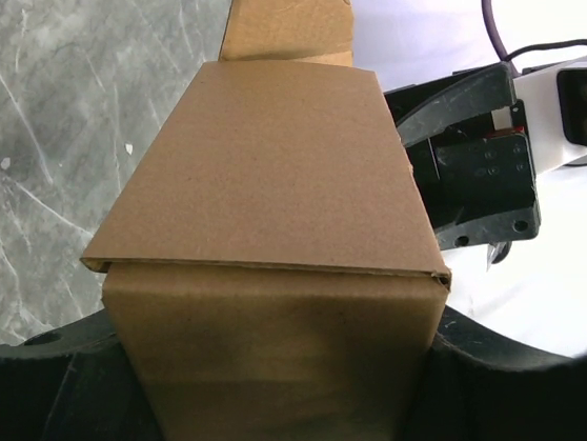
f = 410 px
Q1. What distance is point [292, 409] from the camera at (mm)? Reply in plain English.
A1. The estimated depth of point [292, 409] from the camera is 84 millimetres.

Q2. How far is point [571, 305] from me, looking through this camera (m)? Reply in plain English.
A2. Measured from the camera, point [571, 305] is 1.285 metres away.

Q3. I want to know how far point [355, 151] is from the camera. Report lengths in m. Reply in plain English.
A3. Seen from the camera, point [355, 151] lies at a depth of 0.096 metres.

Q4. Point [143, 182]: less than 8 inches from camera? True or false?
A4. True.

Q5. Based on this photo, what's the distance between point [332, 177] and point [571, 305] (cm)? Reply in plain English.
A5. Straight-line distance, point [332, 177] to point [571, 305]: 152.0 centimetres.

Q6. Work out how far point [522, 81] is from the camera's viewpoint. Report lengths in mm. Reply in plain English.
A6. The camera sees point [522, 81] at a depth of 217 millimetres.

